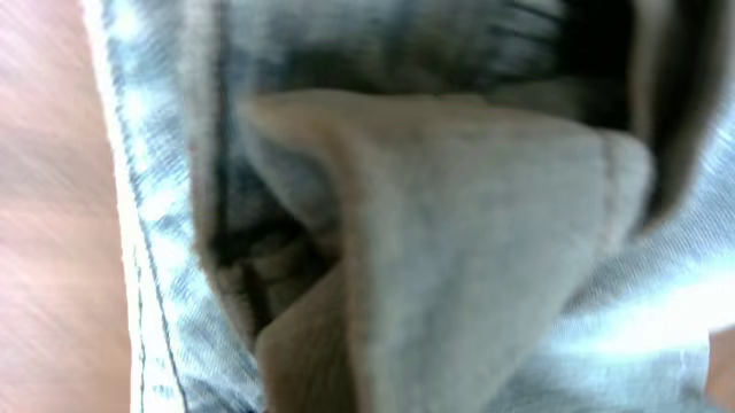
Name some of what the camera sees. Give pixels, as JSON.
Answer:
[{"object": "clothes", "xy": [482, 207]}]

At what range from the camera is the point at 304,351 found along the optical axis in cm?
7.7

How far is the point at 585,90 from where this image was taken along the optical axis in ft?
0.40

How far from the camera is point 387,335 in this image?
0.241 ft

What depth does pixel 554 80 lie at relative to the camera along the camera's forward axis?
12.0cm
